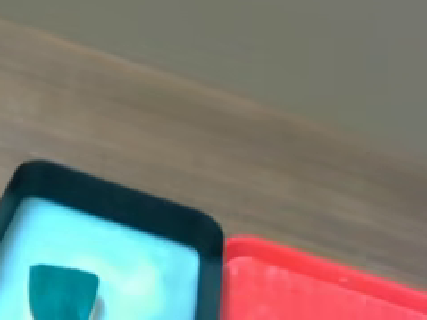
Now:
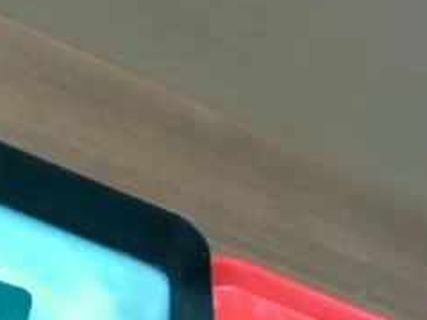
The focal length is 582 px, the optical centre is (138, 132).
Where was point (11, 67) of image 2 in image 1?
[81, 90]
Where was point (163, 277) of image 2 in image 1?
[195, 254]
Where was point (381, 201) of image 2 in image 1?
[401, 169]
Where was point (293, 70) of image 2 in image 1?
[317, 64]
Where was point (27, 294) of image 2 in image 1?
[96, 277]
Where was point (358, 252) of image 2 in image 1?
[367, 220]
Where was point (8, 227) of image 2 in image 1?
[84, 227]
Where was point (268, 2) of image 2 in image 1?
[288, 11]
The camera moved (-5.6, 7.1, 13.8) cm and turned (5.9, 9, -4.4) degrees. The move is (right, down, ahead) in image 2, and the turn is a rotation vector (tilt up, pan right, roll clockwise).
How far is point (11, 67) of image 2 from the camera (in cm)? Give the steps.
Same point in image 1: (81, 90)
Lens distortion: small
Corrected for the turn = (81, 90) rotated by (-5.9, -9, 4.4) degrees = (-12, 142)
Disparity in y = 142 - 67 = 75 px
Pixels from centre = 142 - 132 = 10 px
Depth = (focal length × move down - pixels from centre × move ahead) / disparity = (582 × 7.1 - 10 × 13.8) / 75 = (4132.2 - 138) / 75 = 3994.2 / 75 = 53.3 cm
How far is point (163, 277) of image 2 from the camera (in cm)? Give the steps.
Same point in image 1: (195, 254)
Lens distortion: small
Corrected for the turn = (195, 254) rotated by (-5.9, -9, 4.4) degrees = (92, 319)
Disparity in x = 92 - 163 = -71 px
Pixels from centre = 92 - 138 = -46 px
Depth = (focal length × move right - pixels from centre × move ahead) / disparity = (582 × (-5.6) - (-46) × 13.8) / (-71) = (-3259.2 - (-634.8)) / (-71) = -2624.4 / (-71) = 37.0 cm
